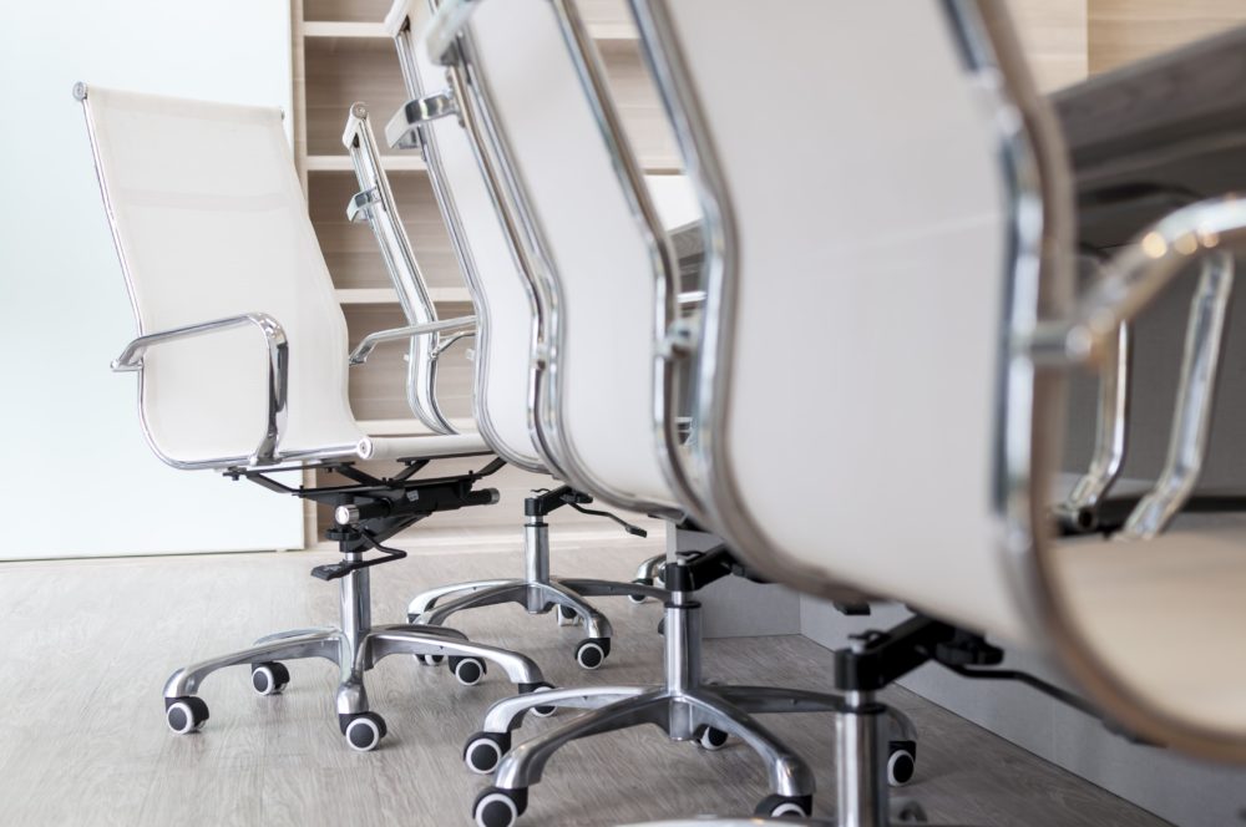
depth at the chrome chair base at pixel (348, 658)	3.11m
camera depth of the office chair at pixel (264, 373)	3.33m
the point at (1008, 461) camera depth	1.65m
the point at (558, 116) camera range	2.33m
